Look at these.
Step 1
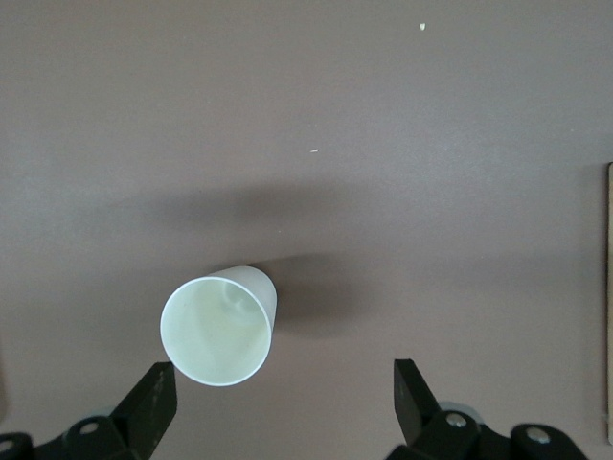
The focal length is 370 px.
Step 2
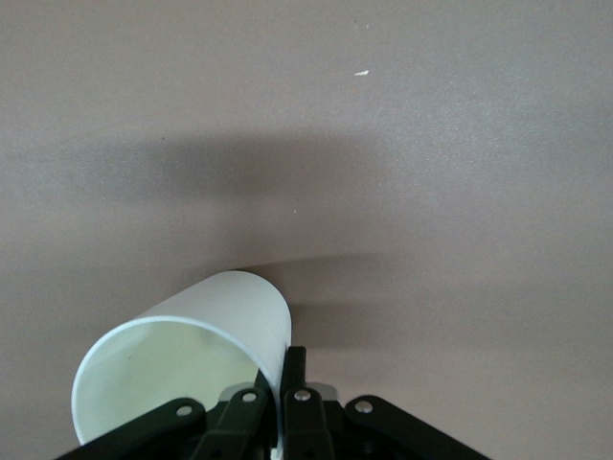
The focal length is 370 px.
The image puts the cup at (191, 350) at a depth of 0.192 m.
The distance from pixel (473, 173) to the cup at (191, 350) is 0.167 m.
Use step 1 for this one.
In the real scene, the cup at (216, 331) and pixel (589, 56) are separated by 0.357 m, point to point.
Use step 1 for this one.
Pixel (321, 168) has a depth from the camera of 0.308 m.
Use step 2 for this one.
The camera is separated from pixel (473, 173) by 0.178 m.
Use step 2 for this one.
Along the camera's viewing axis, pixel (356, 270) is 0.193 m out.
